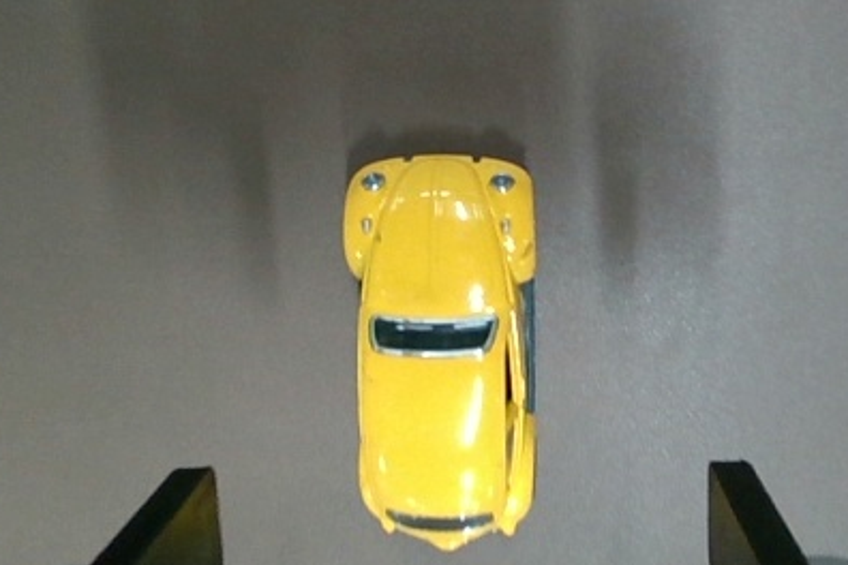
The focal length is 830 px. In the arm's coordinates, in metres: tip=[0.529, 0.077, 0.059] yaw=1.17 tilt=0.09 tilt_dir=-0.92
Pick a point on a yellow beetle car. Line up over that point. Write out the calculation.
Yellow beetle car: pixel (442, 343)
Going straight down, the gripper lands at: (474, 430)
Gap right in the picture ≈ -0.007 m
Gap up in the picture ≈ 0.020 m
Picture right, in the arm's axes = (cos(yaw), sin(yaw)) = (cos(1.17), sin(1.17)) = (0.390, 0.921)
Picture up, in the arm's axes = (-sin(yaw), cos(yaw)) = (-0.921, 0.390)
Move = gap right * picture right + gap up * picture up = -0.007 * (0.390, 0.921) + 0.020 * (-0.921, 0.390) = (-0.021, 0.001) m
New position = tip + move = (0.529, 0.077) + (-0.021, 0.001) = (0.508, 0.078) m
Distance to move = sqrt((-0.021)^2 + 0.001^2) = 0.021 m
Lined up before the move (within 0.02 m)? 0.021 >= 0.02, so no
